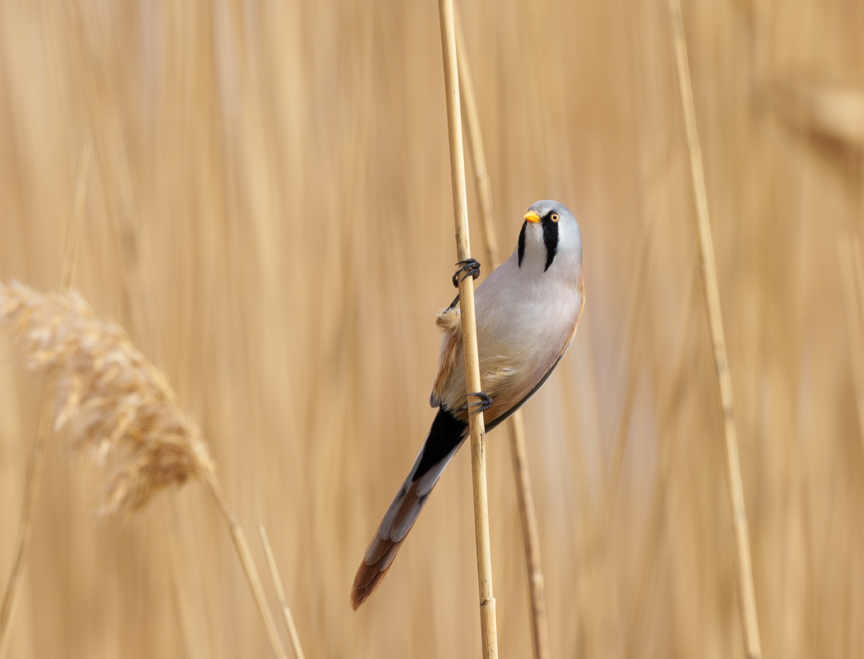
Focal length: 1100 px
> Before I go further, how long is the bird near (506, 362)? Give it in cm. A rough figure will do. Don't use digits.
Fifteen centimetres.
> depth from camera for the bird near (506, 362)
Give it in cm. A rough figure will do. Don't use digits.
Thirty-five centimetres.
